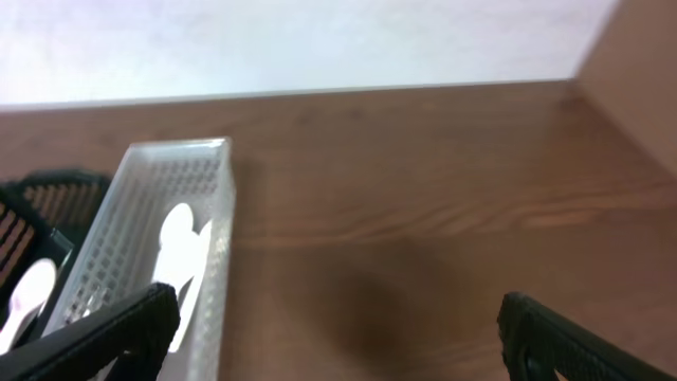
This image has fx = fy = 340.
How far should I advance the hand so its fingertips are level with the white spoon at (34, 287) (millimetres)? 210 mm
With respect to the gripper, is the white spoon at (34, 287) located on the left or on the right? Left
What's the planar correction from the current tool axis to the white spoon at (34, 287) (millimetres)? Left by 320 mm, down by 173 mm
